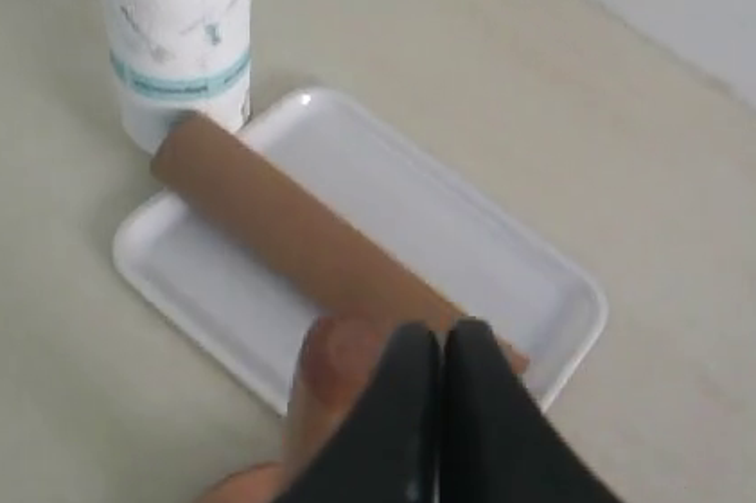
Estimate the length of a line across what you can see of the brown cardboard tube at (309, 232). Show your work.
True size ≈ 4.7 cm
Endpoints: (278, 274), (329, 208)
Size in the image = √((329 - 278)² + (274 - 208)²) = 83 px
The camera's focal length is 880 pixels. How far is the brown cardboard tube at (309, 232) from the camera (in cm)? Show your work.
Distance from the camera = focal length · true size / size in the image = 880 · 4.7 / 83 = 49.8 cm
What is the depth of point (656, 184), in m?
0.648
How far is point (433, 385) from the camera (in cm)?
9.8
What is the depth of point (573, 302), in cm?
56.6
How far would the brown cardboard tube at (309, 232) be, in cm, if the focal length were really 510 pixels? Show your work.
Distance from the camera = focal length · true size / size in the image = 510 · 4.7 / 83 = 28.9 cm
